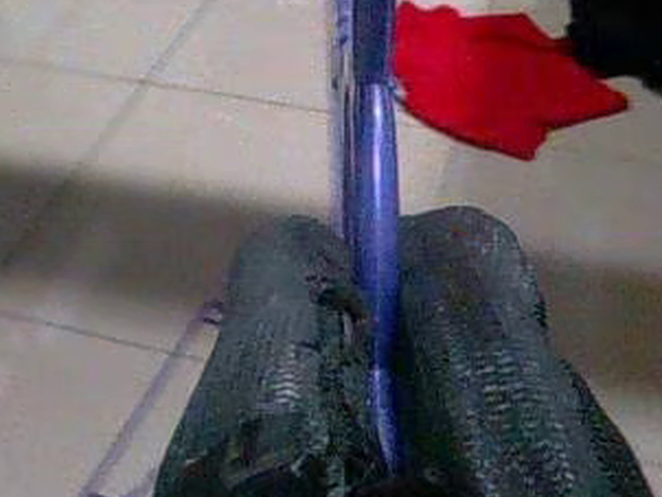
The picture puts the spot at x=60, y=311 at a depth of 1153 mm.
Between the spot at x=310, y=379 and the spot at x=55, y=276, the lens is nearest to the spot at x=310, y=379.
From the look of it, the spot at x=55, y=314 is 1149 mm from the camera.
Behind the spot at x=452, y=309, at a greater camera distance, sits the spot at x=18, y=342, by 1041 mm.
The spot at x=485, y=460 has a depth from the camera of 61 mm.
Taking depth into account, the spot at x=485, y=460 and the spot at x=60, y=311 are 1151 mm apart.
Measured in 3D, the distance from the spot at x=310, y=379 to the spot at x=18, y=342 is 1126 mm.
